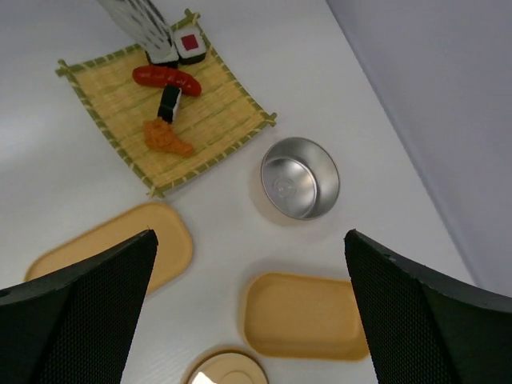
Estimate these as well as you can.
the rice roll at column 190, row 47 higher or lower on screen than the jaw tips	Higher
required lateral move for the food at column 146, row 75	Left
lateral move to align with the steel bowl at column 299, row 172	7.0 cm right
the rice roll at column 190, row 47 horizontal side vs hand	Left
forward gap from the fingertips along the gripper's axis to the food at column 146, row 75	31.6 cm
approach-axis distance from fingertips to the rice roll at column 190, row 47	37.2 cm
